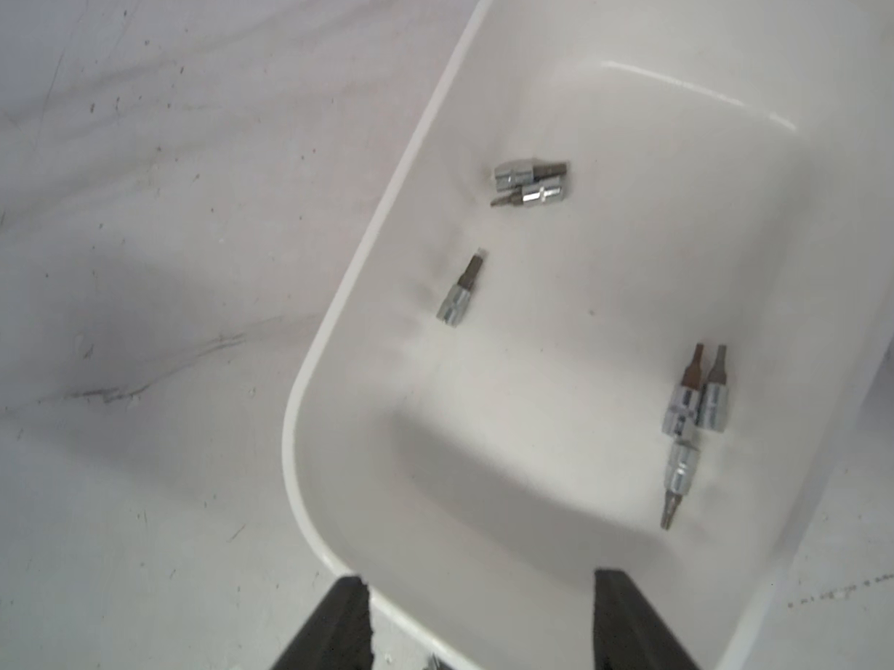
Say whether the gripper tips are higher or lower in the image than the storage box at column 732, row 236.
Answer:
lower
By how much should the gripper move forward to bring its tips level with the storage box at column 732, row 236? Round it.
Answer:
14 centimeters
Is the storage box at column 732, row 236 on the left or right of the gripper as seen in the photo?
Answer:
right
